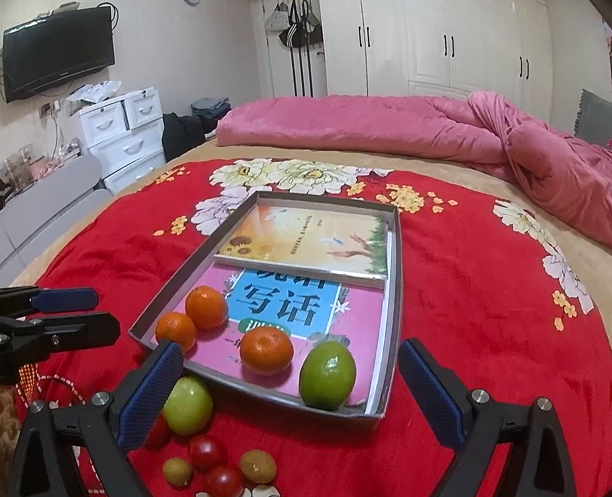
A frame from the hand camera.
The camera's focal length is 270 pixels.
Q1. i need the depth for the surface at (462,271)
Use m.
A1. 0.277 metres

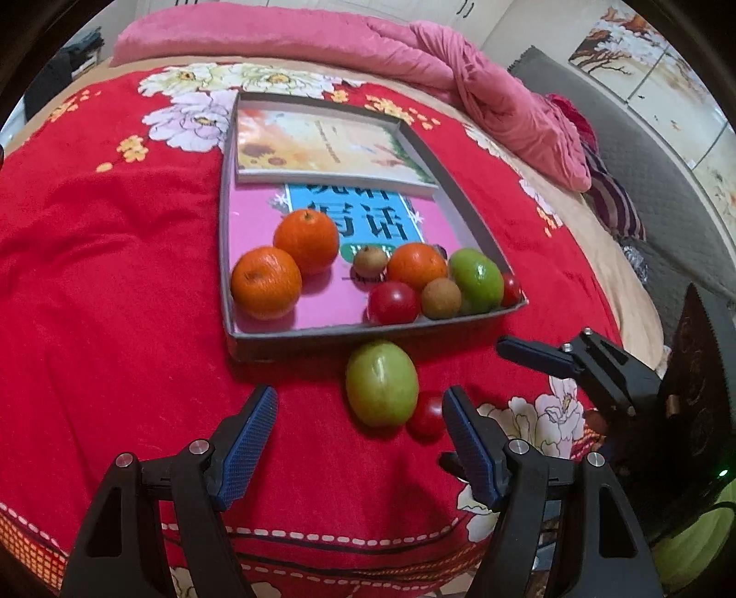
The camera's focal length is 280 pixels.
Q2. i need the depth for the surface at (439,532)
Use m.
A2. 0.137 metres

